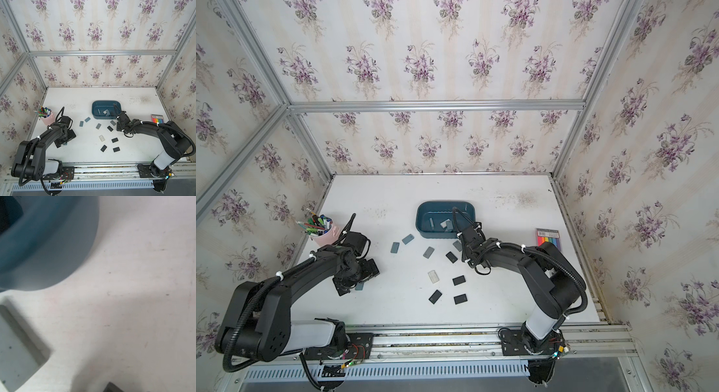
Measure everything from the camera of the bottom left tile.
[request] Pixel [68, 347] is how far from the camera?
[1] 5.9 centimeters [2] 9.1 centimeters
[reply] [2]
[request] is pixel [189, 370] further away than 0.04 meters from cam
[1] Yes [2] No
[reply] [1]
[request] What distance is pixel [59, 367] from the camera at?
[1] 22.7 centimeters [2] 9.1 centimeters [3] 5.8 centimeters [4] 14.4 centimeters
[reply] [2]
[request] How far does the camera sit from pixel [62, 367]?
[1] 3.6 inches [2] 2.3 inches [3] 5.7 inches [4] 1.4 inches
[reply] [1]
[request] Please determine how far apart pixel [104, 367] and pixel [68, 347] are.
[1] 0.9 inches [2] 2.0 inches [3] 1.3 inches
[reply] [1]
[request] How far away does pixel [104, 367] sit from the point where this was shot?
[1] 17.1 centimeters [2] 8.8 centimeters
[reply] [2]
